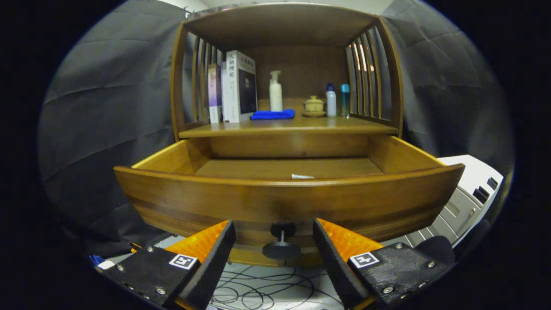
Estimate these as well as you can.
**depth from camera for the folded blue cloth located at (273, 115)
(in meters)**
0.519 meters

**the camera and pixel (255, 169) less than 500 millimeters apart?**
yes

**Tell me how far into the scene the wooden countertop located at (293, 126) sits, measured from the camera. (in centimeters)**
36.3 centimeters

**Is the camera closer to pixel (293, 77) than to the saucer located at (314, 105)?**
no

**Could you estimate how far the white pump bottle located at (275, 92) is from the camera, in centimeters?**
52.9 centimeters

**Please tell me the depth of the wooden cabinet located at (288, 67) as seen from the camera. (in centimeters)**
58.3 centimeters

